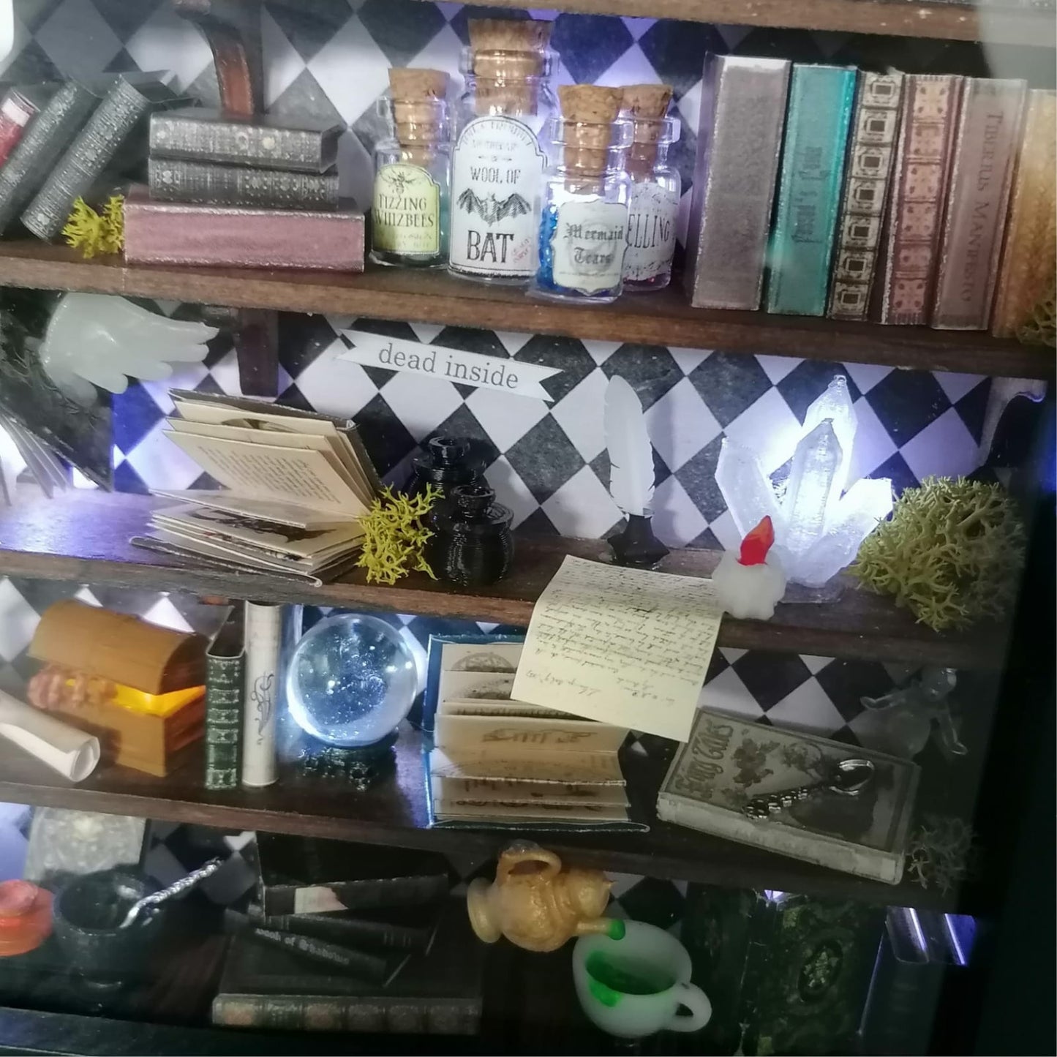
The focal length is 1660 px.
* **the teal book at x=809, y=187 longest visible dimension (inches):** 1
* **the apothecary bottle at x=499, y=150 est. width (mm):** 10
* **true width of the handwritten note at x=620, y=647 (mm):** 21
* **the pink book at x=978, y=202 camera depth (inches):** 7
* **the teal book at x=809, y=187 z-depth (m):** 0.18
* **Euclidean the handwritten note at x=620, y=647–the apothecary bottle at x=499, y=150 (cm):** 6
